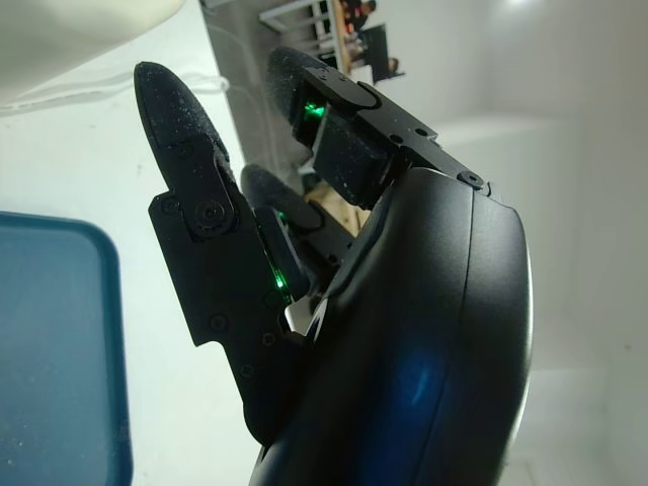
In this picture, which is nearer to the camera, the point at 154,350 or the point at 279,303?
the point at 279,303

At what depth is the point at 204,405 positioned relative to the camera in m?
0.38

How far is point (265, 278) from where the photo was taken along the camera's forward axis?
7.2 cm

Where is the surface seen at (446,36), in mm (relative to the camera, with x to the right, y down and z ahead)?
(1553, -2344, 3527)

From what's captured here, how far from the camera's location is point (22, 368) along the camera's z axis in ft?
0.65

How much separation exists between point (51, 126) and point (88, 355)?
0.19m

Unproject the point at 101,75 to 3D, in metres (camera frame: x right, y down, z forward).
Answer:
(-0.209, -0.160, 0.297)

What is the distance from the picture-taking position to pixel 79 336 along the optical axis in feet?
0.79

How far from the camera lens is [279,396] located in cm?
6.7

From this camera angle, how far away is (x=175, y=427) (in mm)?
333

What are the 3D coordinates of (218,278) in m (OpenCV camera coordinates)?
(-0.022, 0.010, 0.071)

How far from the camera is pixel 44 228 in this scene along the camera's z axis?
0.23 m

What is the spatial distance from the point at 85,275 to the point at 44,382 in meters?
0.08

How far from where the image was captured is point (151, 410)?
30.3 centimetres

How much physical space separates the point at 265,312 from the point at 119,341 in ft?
0.89

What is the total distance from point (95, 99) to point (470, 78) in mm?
4200

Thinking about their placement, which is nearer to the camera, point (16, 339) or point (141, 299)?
point (16, 339)

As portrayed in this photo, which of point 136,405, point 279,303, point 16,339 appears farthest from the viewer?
point 136,405

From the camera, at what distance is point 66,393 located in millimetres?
224

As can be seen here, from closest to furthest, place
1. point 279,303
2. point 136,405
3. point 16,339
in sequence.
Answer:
point 279,303
point 16,339
point 136,405

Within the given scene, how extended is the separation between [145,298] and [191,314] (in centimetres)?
28.8

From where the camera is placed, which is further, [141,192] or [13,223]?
[141,192]
